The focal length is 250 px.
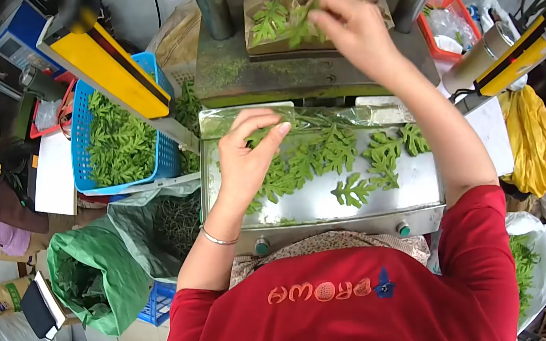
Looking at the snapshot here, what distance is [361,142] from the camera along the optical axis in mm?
480

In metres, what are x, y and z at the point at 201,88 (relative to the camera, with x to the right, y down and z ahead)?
(-0.126, -0.145, 0.403)

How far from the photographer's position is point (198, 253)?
319 mm

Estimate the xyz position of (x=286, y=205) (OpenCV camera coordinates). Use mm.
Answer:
(50, 126, 880)

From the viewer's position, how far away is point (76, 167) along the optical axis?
510 mm

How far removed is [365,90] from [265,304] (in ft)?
1.259

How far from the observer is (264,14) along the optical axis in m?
0.347

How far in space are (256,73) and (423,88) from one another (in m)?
0.278

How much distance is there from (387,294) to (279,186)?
0.281 metres

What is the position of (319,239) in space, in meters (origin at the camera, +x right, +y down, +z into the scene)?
(0.082, 0.123, 0.415)

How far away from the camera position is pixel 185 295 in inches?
12.07

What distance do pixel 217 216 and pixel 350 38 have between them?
256 millimetres

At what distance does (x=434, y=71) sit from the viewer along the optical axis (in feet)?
1.246

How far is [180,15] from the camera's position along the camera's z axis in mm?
754

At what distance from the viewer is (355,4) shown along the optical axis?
0.617ft

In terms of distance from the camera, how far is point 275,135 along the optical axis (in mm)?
275

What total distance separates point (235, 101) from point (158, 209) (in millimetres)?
643
